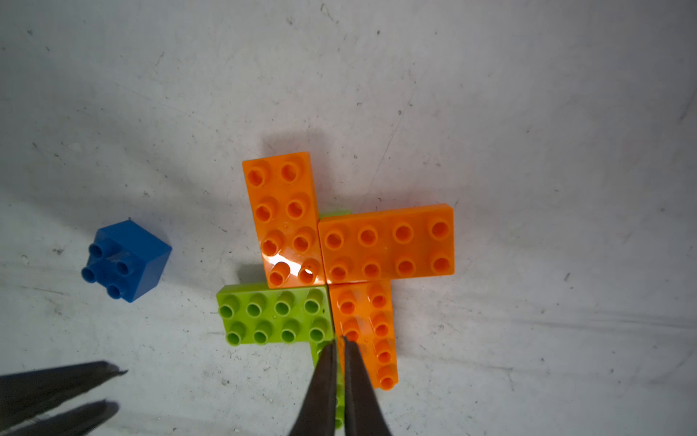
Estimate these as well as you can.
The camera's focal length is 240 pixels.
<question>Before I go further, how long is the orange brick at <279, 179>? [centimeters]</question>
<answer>Looks like 6.2 cm.</answer>
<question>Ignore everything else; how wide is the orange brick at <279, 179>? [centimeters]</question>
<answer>It's about 3.2 cm across.</answer>
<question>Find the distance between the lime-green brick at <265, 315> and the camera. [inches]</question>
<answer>5.3 in.</answer>
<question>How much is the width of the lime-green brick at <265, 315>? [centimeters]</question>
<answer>I'd say 3.1 cm.</answer>
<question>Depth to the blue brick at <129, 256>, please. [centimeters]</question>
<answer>That's 13.5 cm.</answer>
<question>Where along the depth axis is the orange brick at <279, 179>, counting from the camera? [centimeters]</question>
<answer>I'd estimate 11.5 cm.</answer>
